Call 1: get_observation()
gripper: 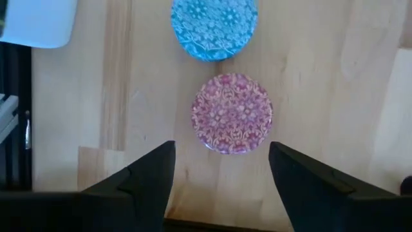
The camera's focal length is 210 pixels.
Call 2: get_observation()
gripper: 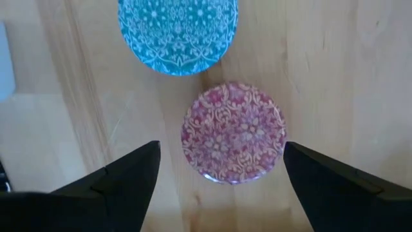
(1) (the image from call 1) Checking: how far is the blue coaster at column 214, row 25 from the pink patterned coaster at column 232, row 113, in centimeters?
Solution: 6.2 cm
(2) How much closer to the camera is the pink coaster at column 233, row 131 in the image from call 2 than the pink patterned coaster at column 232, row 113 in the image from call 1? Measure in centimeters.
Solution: 3.6 cm
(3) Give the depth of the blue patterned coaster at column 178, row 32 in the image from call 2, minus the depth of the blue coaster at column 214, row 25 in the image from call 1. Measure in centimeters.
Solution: -4.0 cm
